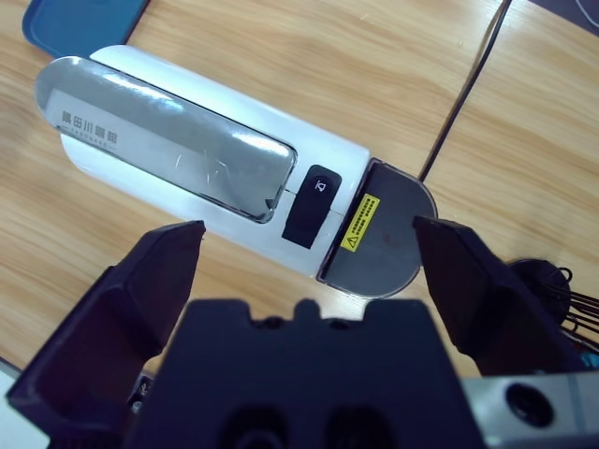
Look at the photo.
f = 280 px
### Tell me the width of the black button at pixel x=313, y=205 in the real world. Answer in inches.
0.8 in

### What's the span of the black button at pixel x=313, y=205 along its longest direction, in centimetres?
4.8 cm

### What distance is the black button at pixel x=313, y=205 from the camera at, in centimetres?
16.2 cm

